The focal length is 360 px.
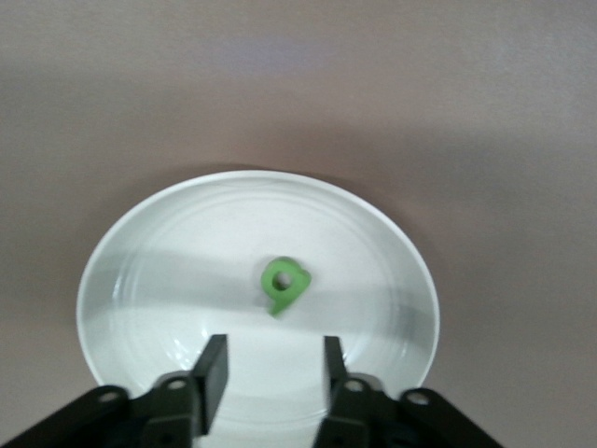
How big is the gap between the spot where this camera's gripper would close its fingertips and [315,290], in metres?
0.057

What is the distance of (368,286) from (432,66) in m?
0.120

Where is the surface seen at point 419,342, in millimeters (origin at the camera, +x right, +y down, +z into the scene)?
(68, 67, 207)

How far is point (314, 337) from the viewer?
226 millimetres

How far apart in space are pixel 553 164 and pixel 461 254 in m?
0.067

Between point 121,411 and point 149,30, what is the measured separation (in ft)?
0.511

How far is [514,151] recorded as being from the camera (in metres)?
0.188

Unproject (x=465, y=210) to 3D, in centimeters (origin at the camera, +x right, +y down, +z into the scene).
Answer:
(9.2, -0.8, 20.0)

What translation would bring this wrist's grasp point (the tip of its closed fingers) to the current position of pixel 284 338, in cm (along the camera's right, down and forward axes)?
(0.1, 1.1, 6.2)

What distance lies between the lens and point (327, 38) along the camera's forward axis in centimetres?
16.6

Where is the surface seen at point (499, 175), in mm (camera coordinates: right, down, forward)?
(107, -27, 193)

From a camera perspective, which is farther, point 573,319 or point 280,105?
point 573,319

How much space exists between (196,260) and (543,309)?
0.216 m

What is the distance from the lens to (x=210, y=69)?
170 mm

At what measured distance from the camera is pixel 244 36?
16.5 centimetres

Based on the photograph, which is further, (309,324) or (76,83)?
(309,324)

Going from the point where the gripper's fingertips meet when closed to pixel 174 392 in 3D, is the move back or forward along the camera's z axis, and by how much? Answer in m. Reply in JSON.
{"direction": "back", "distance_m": 0.052}

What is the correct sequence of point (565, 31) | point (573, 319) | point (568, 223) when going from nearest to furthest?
point (565, 31)
point (568, 223)
point (573, 319)

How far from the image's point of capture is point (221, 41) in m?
0.166

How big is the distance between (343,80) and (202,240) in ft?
0.362

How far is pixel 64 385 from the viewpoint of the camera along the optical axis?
0.791 ft

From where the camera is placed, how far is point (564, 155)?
7.46 inches

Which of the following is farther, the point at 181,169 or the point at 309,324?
the point at 309,324

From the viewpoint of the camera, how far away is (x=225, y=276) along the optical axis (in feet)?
0.681

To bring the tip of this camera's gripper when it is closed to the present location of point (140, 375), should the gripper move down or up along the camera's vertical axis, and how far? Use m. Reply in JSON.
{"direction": "down", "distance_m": 0.033}

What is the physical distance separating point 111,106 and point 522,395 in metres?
0.317

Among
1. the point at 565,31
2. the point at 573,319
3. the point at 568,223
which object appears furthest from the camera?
the point at 573,319
